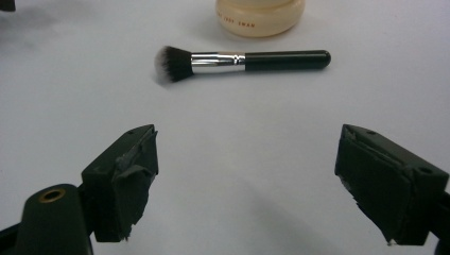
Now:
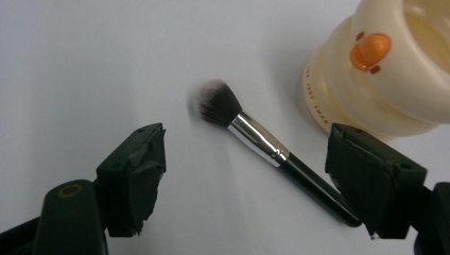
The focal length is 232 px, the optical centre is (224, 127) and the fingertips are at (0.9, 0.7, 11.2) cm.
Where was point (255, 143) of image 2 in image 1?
[217, 64]
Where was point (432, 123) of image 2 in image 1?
out of view
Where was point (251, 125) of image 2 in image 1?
[204, 55]
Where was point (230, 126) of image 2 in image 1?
[193, 69]
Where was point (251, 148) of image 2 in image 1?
[217, 72]
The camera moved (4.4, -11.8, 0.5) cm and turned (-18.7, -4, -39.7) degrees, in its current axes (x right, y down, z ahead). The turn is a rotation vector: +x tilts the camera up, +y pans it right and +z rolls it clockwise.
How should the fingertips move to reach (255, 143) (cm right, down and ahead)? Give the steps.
Same point in image 1: (217, 64)
Lens distortion: small
Corrected for the turn = (217, 64) rotated by (18.7, 4, 39.7) degrees = (309, -5)
Parallax in y = -5 − 143 = -148 px
Pixels from centre = -5 − 127 = -132 px
Depth = (focal length × move down − pixels from centre × move ahead) / parallax = (232 × (-11.8) − (-132) × 0.5) / (-148) = (-2737.6 − (-66)) / (-148) = -2671.6 / (-148) = 18.1 cm
Right of the camera = (x − centre x) × depth / focal length = (255 − 224) × 18.1 / 232 = 2.4 cm
Down from the camera = (y − centre y) × depth / focal length = (143 − 127) × 18.1 / 232 = 1.2 cm
Offset = (right, down, depth) − fingertips = (2.4, 1.2, 18.1) − (0.9, 0.7, 11.2) = (1.5, 0.5, 6.9) cm
Between the fingers? no
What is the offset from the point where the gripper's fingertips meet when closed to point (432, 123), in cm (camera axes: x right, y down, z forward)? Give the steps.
Same point in image 1: out of view, so can't triangulate
Depth by eye ≈ 14.6 cm
Right of the camera ≈ 13.3 cm
Down from the camera ≈ -0.2 cm
Offset = (right, down, depth) − fingertips = (13.3, -0.2, 14.6) − (0.9, 0.7, 11.2) = (12.4, -0.9, 3.4) cm
Between the fingers? no
